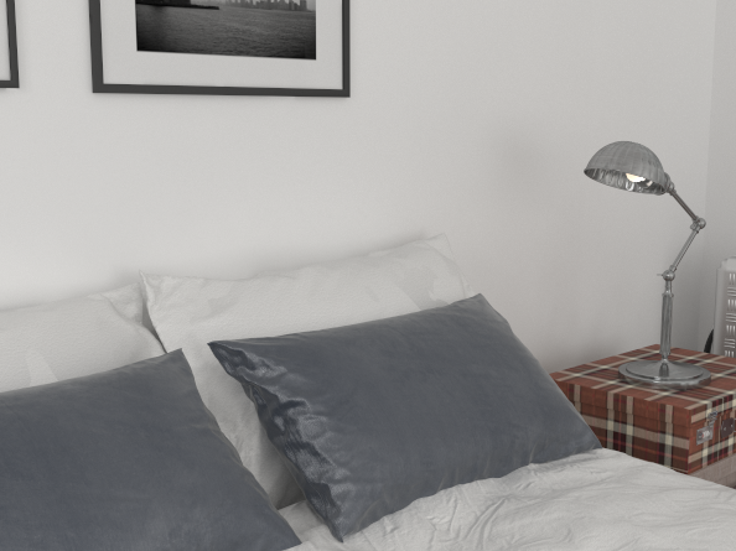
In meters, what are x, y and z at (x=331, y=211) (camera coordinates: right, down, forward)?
(-0.09, -0.17, 2.85)

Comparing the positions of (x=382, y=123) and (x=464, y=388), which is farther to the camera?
(x=382, y=123)

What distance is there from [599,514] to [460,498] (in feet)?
0.98

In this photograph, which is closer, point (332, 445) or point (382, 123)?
point (332, 445)

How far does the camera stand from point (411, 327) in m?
2.43

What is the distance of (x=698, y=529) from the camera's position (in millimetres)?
1985

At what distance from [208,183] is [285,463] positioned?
2.44 feet

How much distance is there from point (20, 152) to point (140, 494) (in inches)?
33.0

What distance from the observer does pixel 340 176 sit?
2863mm

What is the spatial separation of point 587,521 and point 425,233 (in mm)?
1253

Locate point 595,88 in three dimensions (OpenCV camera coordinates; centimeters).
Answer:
(75, -62, 360)

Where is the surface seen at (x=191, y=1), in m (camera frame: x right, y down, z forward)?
(-0.39, -0.61, 2.49)

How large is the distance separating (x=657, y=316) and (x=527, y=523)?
2.13 m

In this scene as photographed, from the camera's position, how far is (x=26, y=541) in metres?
1.63

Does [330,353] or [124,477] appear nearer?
[124,477]

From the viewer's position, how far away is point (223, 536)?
1.85 metres

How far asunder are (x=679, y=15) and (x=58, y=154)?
246 cm

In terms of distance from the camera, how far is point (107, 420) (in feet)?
6.10

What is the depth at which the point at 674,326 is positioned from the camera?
4.13 metres

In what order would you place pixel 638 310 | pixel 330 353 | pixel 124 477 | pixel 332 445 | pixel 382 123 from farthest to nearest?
pixel 638 310, pixel 382 123, pixel 330 353, pixel 332 445, pixel 124 477

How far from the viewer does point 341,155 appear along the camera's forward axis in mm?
2857

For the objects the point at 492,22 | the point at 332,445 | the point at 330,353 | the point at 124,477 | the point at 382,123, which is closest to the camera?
the point at 124,477

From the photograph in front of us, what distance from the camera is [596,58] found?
3.58 meters
